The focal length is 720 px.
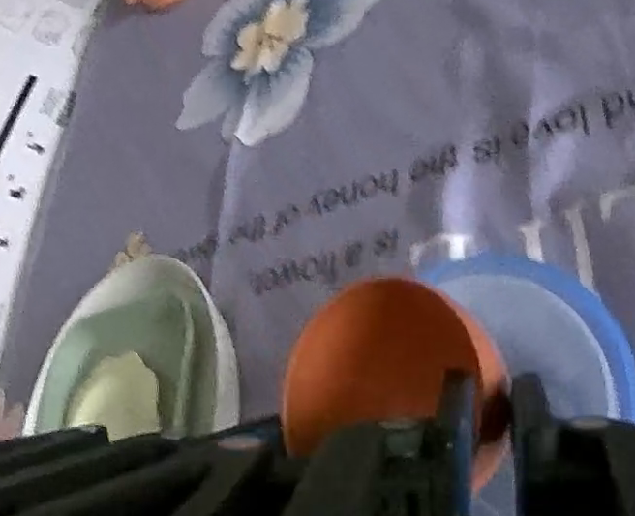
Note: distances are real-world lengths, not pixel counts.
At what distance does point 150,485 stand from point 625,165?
210mm

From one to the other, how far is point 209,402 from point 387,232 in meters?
0.10

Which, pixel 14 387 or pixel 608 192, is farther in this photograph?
pixel 14 387

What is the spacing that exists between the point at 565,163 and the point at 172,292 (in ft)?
0.66

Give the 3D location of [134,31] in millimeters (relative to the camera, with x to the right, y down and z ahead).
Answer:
(-168, -193, 598)

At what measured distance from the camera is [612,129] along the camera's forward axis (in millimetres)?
249

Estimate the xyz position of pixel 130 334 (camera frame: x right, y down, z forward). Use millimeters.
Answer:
(-104, 42, 385)

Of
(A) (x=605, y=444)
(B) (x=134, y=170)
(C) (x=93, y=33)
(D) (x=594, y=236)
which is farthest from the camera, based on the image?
(C) (x=93, y=33)

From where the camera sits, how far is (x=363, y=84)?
0.36m

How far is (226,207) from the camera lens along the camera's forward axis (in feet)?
1.26

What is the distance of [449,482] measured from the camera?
9.7cm

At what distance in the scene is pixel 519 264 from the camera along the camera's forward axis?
0.20m

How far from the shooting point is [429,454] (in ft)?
0.33

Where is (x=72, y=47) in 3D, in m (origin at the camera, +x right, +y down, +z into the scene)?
(-0.264, -0.209, 0.698)

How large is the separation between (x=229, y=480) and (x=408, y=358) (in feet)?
0.29

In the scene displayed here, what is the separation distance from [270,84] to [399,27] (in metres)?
0.09

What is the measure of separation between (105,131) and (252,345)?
11.47 inches

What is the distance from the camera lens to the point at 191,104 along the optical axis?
47.0 cm

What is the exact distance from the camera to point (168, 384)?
1.109ft

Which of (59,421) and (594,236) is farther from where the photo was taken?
(59,421)

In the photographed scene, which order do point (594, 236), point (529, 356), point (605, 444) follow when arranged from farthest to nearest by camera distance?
point (594, 236), point (529, 356), point (605, 444)

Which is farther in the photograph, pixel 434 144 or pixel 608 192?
pixel 434 144

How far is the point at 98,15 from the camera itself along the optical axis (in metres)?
0.73
